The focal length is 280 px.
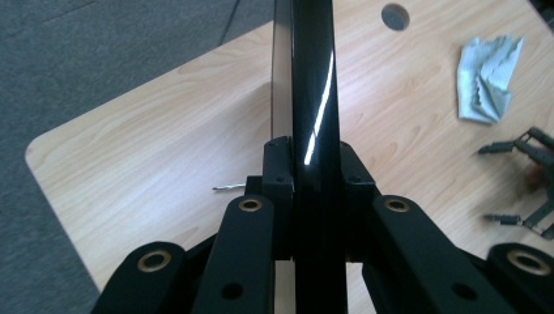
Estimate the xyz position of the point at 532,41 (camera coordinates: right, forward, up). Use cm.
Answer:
(44.0, 48.2, 19.7)

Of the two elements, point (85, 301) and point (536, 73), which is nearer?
point (536, 73)

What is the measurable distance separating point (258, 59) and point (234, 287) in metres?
0.383

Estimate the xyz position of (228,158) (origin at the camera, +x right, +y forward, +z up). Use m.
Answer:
(-0.062, 0.369, -0.003)

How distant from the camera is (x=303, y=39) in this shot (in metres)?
0.093

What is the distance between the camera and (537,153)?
1.225 ft

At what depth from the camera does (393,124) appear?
0.414 meters

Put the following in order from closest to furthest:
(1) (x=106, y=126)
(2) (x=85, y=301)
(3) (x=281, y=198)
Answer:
1. (3) (x=281, y=198)
2. (1) (x=106, y=126)
3. (2) (x=85, y=301)

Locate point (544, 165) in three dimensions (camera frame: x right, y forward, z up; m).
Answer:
(0.354, 0.370, -0.012)

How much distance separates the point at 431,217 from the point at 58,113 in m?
1.129

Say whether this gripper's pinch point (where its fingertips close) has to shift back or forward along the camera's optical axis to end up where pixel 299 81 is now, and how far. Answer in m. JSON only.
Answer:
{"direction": "back", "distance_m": 0.022}

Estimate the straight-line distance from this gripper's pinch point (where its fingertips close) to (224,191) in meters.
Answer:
0.263

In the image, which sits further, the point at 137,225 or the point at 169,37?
the point at 169,37

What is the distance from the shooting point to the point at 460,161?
42.1cm

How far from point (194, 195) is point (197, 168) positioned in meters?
0.035

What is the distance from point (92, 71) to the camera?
99.0 cm

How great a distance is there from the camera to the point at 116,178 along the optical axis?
1.131 ft

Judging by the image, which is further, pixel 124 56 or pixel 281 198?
pixel 124 56

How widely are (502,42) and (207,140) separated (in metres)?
0.443

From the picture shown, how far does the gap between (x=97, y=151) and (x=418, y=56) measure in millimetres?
479

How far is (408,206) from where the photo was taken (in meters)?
0.076

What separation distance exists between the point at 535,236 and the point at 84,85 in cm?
124.7

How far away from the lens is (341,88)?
0.412 meters

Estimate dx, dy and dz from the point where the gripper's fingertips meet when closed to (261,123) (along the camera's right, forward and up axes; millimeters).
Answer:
(-29, 271, 51)

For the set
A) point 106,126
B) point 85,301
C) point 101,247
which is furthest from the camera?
point 85,301

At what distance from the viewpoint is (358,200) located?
0.267ft

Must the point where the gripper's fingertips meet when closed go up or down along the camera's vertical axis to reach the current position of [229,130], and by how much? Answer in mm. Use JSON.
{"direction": "up", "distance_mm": 42}
